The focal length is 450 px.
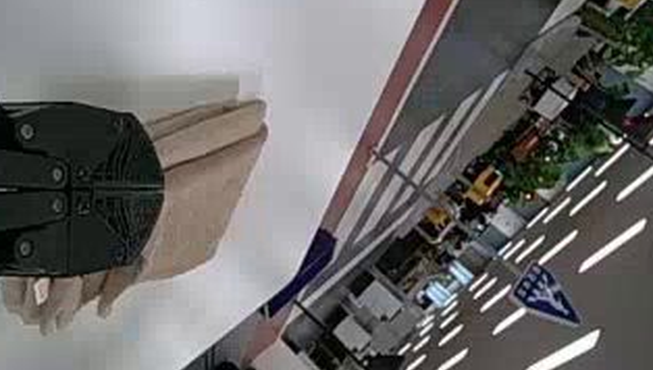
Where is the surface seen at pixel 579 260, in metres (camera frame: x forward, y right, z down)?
(6.954, 3.865, 1.164)

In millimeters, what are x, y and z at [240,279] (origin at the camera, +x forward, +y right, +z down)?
(737, -143, 156)

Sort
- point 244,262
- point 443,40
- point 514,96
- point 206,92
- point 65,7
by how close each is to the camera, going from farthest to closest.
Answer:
point 514,96 > point 443,40 > point 244,262 > point 206,92 > point 65,7

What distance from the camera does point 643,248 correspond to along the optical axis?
5.34m

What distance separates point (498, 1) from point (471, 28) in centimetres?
34.3

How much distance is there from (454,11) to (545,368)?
4.15 m

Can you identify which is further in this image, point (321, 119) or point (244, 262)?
point (244, 262)

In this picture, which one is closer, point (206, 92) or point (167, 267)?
point (206, 92)

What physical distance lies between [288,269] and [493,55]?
4485mm

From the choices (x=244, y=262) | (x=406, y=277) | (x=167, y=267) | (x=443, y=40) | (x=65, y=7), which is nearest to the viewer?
(x=65, y=7)

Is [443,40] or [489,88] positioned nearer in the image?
[443,40]

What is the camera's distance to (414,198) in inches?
282.19

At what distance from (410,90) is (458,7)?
666 millimetres

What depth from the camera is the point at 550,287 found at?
3234 mm

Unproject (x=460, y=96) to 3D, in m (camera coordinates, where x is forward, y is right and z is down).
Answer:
(4.892, 1.438, -0.952)

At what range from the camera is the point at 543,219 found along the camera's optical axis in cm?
969.3

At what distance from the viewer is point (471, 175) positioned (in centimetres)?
911.7

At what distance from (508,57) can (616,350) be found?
335.0 cm

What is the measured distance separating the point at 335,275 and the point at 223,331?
228.50 inches

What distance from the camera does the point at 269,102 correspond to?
0.43m

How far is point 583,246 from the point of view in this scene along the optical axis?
737.7 centimetres

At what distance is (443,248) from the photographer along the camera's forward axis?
9343mm

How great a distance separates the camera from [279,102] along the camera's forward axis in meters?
0.45
